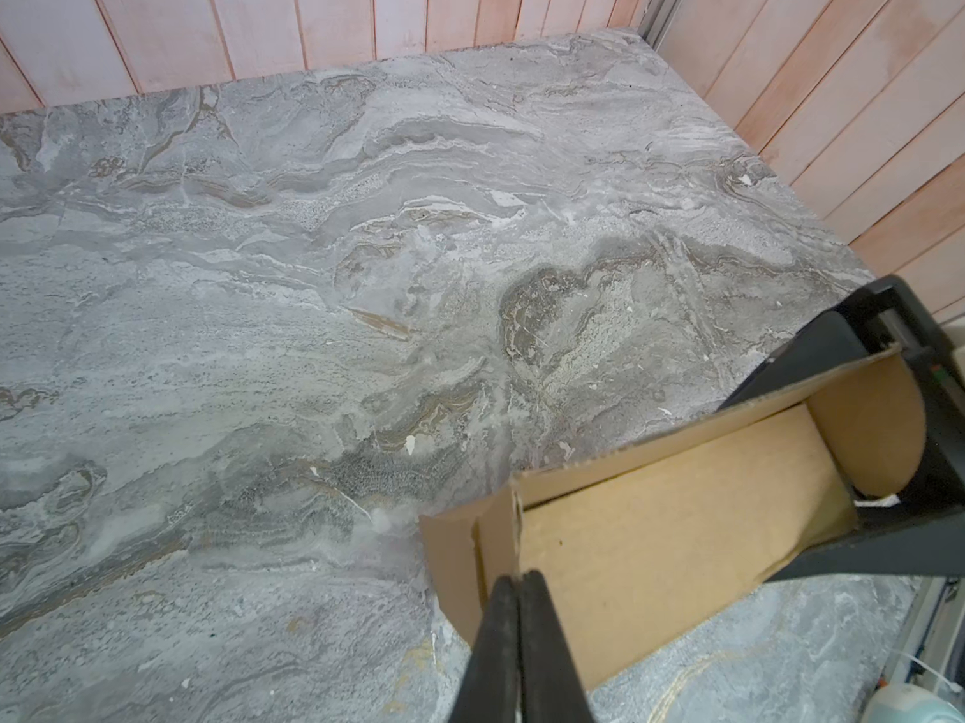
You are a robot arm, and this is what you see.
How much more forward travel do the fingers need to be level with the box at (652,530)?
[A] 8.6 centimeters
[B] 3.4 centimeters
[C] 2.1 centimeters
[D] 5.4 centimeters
[B]
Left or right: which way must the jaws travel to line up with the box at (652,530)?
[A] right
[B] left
[A]
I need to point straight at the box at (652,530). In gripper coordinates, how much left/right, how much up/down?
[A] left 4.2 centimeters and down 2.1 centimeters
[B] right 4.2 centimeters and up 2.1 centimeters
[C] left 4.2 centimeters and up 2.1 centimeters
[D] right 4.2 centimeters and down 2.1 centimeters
[D]
